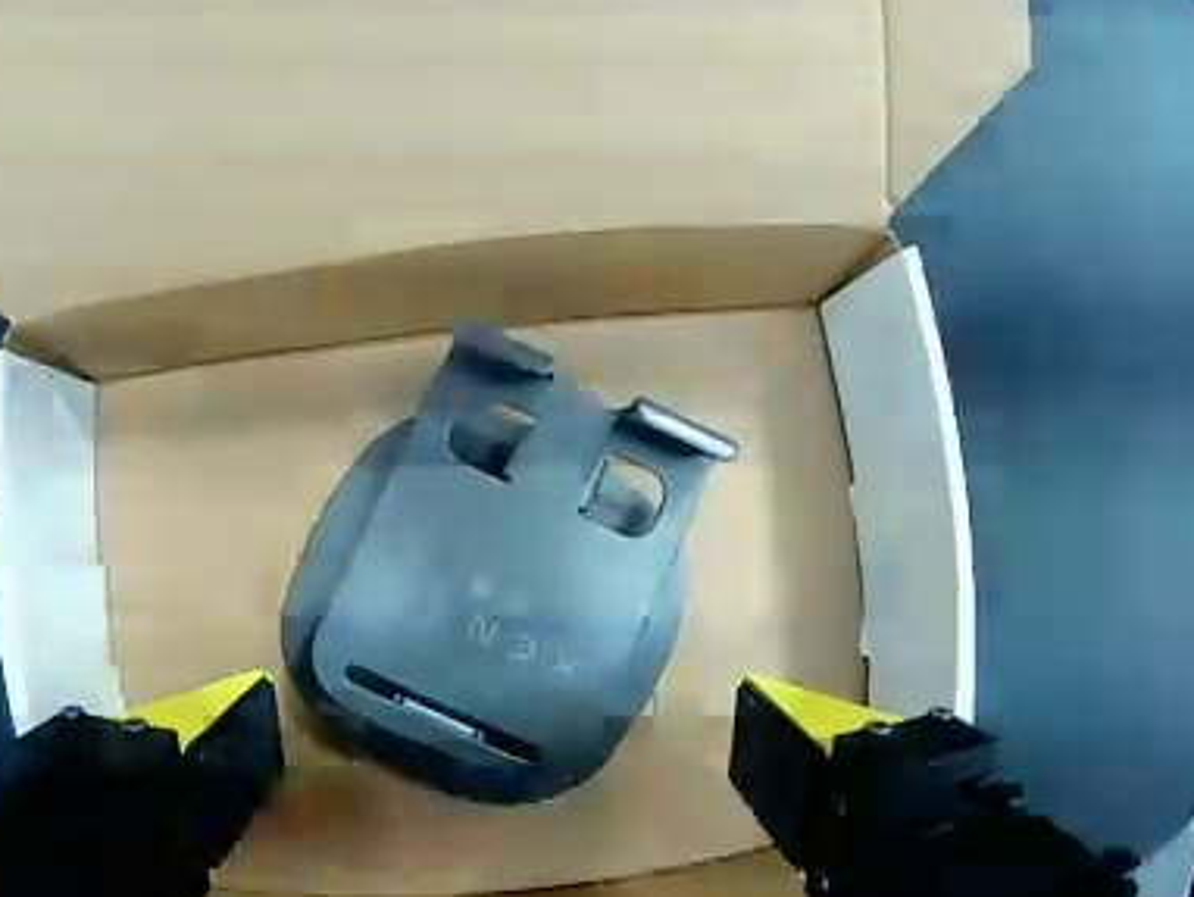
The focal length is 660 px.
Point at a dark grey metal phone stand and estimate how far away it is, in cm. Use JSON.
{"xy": [489, 623], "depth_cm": 12.0}
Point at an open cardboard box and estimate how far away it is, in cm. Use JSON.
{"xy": [889, 501], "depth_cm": 12.6}
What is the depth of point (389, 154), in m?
0.103
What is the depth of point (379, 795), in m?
0.135
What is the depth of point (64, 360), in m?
0.130
